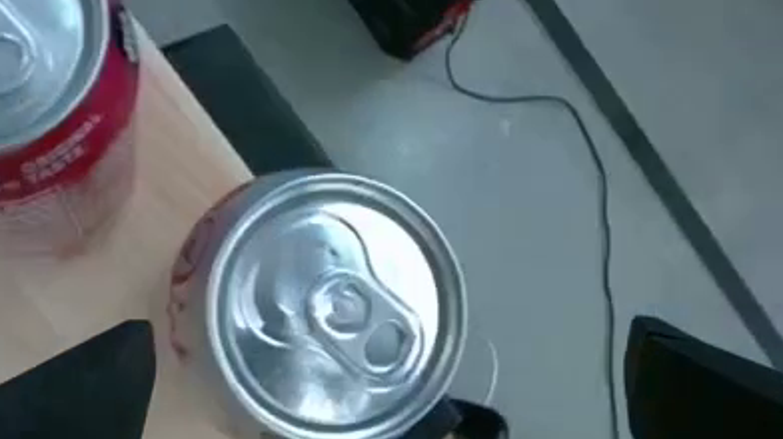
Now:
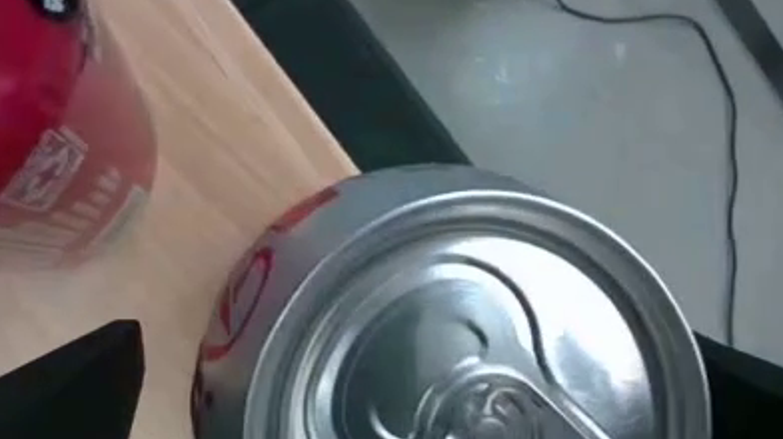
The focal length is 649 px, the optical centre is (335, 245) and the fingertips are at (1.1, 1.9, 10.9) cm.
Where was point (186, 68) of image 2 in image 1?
[160, 114]
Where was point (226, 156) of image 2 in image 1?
[189, 180]
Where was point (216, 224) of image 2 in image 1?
[171, 226]
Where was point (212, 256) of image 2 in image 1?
[167, 249]
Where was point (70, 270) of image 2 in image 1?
[62, 260]
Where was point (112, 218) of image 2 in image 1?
[109, 217]
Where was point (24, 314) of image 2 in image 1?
[24, 300]
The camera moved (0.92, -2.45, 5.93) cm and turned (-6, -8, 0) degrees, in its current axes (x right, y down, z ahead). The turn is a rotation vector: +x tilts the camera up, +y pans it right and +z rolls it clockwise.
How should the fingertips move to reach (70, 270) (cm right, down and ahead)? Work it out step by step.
Match in image 1: (62, 260)
Lens distortion: small
With the camera's turn undone = (62, 260) rotated by (6, 8, 0) degrees = (163, 193)
Parallax in x = 163 − 70 = 93 px
Pixels from centre = 163 − 335 = -172 px
Depth = (focal length × move right − pixels from centre × move ahead) ÷ parallax = (649 × 0.92 − (-172) × 5.93) ÷ 93 = (597.08 − (-1019.96)) ÷ 93 = 1617.04 ÷ 93 = 17.4 cm
Right of the camera = (x − centre x) × depth ÷ focal length = (70 − 335) × 17.4 ÷ 649 = -7.1 cm
Down from the camera = (y − centre y) × depth ÷ focal length = (270 − 245) × 17.4 ÷ 649 = 0.7 cm
From the fingertips = (right, down, depth) − fingertips = (-7.1, 0.7, 17.4) − (1.1, 1.9, 10.9) = (-8.2, -1.2, 6.5) cm
Between the fingers? no
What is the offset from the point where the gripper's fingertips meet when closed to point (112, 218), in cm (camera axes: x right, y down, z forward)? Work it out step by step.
Match in image 1: (109, 217)
Lens distortion: small
With the camera's turn undone = (109, 217) rotated by (6, 8, 0) degrees = (205, 151)
Parallax in x = 205 − 112 = 93 px
Pixels from centre = 205 − 335 = -130 px
Depth = (focal length × move right − pixels from centre × move ahead) ÷ parallax = (649 × 0.92 − (-130) × 5.93) ÷ 93 = (597.08 − (-770.9)) ÷ 93 = 1367.98 ÷ 93 = 14.7 cm
Right of the camera = (x − centre x) × depth ÷ focal length = (112 − 335) × 14.7 ÷ 649 = -5.1 cm
Down from the camera = (y − centre y) × depth ÷ focal length = (218 − 245) × 14.7 ÷ 649 = -0.6 cm
From the fingertips = (right, down, depth) − fingertips = (-5.1, -0.6, 14.7) − (1.1, 1.9, 10.9) = (-6.2, -2.5, 3.8) cm
Between the fingers? no
